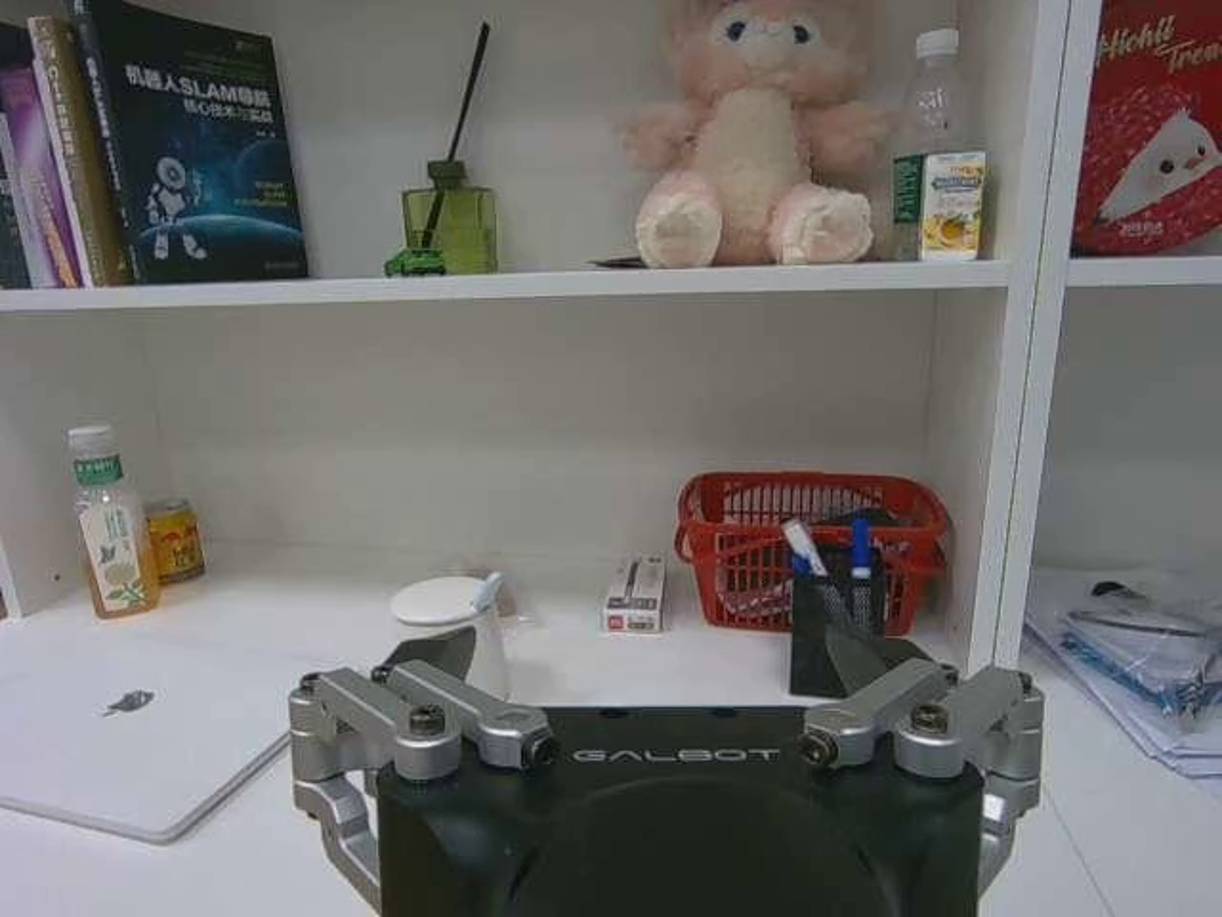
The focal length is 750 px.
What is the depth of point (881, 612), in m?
0.599
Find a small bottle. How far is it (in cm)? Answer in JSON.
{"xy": [121, 564], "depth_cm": 78.7}
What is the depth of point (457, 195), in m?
0.794
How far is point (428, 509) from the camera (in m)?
0.942
